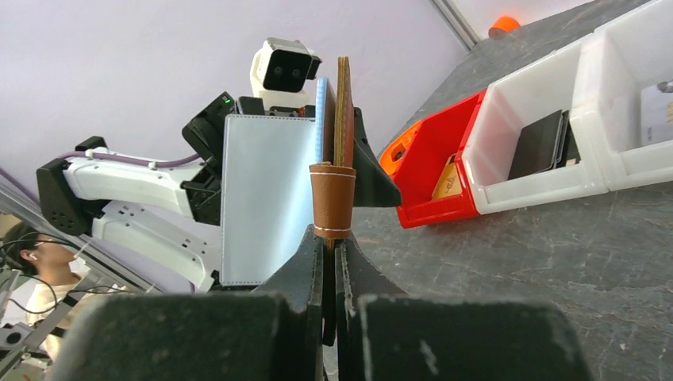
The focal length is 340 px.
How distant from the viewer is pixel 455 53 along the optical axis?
910 mm

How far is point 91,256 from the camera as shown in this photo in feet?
2.536

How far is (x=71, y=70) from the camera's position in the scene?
70.7 cm

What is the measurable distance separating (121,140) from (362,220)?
0.561 metres

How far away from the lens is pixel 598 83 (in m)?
0.294

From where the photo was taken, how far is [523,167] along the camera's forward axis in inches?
15.59

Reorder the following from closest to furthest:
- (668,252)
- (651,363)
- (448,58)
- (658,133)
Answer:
1. (651,363)
2. (668,252)
3. (658,133)
4. (448,58)

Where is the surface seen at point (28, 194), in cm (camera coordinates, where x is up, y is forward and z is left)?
(-0.5, 73.2, 66.0)

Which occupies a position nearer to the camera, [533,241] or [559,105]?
[533,241]

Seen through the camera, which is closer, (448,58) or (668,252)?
(668,252)

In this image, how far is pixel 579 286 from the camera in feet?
0.893

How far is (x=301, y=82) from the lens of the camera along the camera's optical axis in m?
0.314

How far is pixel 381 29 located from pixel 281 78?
643 mm

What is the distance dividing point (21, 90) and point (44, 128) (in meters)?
0.081

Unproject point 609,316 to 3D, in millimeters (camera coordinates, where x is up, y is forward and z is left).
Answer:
(-89, 243, -197)

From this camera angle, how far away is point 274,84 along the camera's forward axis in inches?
12.13

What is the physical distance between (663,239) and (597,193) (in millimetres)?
54

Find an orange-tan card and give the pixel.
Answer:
[447, 182]
